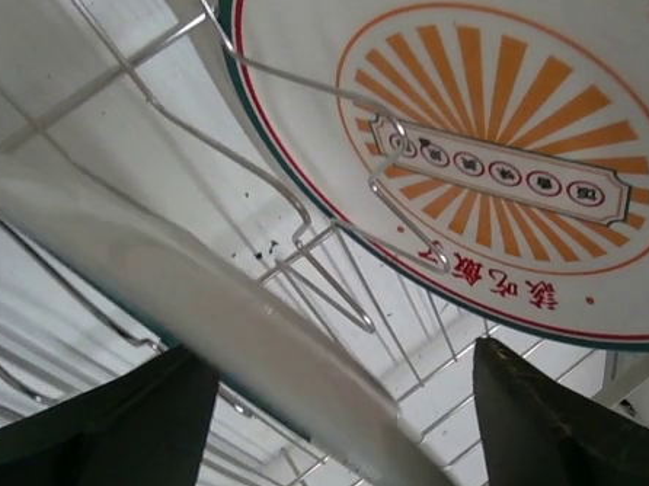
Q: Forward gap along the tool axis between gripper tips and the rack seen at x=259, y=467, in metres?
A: 0.076 m
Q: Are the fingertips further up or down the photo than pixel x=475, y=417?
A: up
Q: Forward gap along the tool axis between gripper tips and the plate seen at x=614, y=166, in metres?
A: 0.039 m
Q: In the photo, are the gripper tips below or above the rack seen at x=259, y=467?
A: above
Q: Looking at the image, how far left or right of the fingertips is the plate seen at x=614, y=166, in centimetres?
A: right by 7.2 cm
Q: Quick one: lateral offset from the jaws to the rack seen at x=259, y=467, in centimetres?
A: left by 7.0 cm
